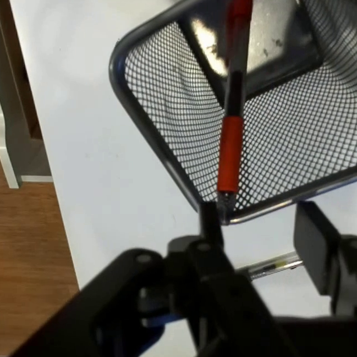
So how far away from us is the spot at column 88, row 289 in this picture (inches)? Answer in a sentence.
Measured from the camera, the spot at column 88, row 289 is 4.2 inches away.
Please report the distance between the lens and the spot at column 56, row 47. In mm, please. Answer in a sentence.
From where the picture was taken, the spot at column 56, row 47 is about 272 millimetres away.
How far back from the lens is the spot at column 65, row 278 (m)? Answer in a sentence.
The estimated depth of the spot at column 65, row 278 from the camera is 1.534 metres.
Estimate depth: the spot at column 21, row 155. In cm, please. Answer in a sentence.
The distance from the camera to the spot at column 21, row 155 is 68.6 centimetres.
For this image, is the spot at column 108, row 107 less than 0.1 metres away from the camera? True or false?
false
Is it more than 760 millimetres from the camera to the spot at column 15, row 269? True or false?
true
